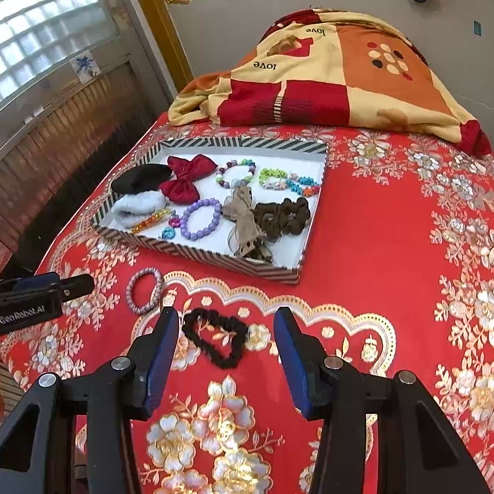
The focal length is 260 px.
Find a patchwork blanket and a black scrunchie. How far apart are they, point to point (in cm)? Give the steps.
Patchwork blanket: at (322, 65), depth ≈ 42.3 cm
Black scrunchie: at (230, 324), depth ≈ 25.2 cm
Difference in the image plane ≈ 52.1 cm
Depth difference = 42.3 - 25.2 = 17.1 cm
Straight-line distance = √(difference in the image plane² + depth difference²) = √(52.1² + 17.1²) = 54.8 cm
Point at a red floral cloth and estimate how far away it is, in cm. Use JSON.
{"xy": [421, 275], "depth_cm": 22.4}
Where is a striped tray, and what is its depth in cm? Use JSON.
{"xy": [255, 146], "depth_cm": 40.4}
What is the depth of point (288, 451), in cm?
16.8
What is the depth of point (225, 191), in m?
0.384
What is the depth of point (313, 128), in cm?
43.5
